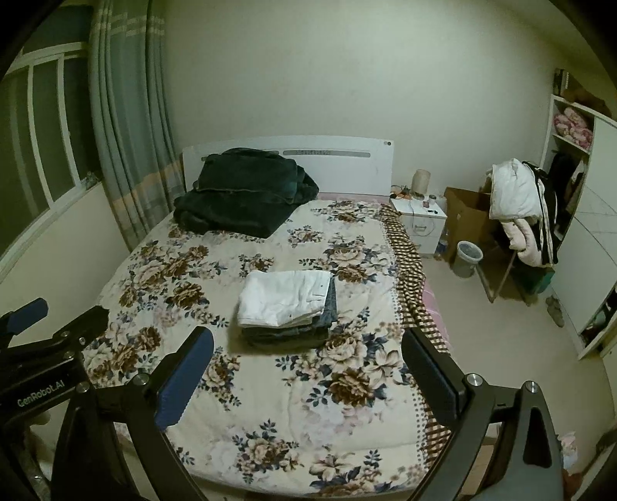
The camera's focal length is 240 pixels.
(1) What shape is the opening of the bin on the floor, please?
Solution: The opening of the bin is round.
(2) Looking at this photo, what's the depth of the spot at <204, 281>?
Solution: About 4ft.
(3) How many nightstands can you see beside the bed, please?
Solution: Just one.
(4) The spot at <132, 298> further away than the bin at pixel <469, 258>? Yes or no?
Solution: No.
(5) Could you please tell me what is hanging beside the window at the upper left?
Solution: It is a long curtain.
